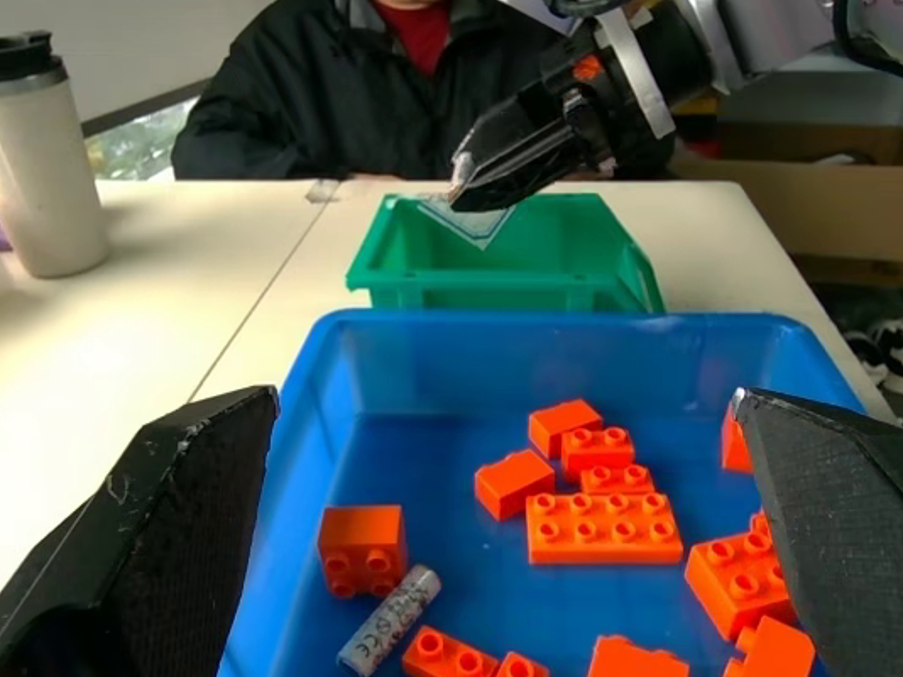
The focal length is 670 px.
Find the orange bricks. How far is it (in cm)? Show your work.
Pixel: (602, 525)
Edge pixels: (526, 529), (675, 529)
Size in pixels = 675 - 526 = 149 px
Real size ≈ 5.8 cm
Distance = focal length * real size / size in pixels = 670 * 5.8 / 149 = 26.1 cm
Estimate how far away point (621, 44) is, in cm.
28.6
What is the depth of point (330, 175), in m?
0.848
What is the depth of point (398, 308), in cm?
33.9
